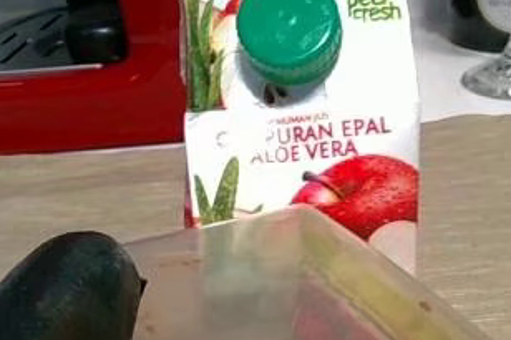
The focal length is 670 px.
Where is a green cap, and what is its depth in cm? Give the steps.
Position in the image: (289, 34)
Opposite edges: (238, 29), (340, 29)
Apparent size = 340 - 238 = 102 px
Real size ≈ 2.7 cm
Depth = focal length × real size / apparent size = 670 × 2.7 / 102 = 17.7 cm
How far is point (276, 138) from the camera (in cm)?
18.8
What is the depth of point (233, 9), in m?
0.187
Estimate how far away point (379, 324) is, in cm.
13.8
